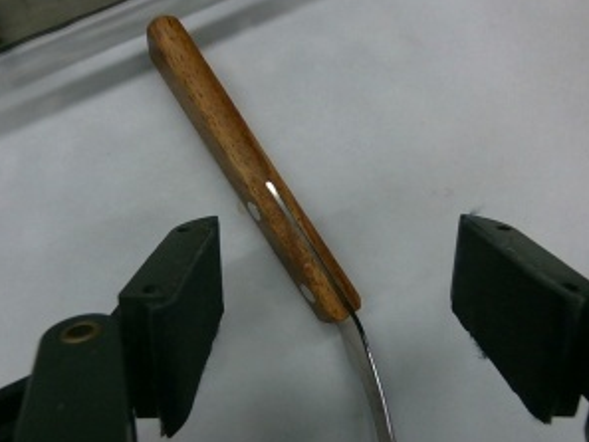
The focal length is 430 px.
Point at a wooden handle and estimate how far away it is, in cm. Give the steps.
Pixel: (296, 240)
Endpoints: (153, 22), (345, 316)
Apparent span = sqrt((345 - 153)**2 + (316 - 22)**2) = 351 px
True span ~ 9.7 cm
Depth = focal length * true span / apparent span = 430 * 9.7 / 351 = 11.9 cm
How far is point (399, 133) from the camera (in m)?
0.14
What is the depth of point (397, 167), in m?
0.13
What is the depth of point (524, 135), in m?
0.14
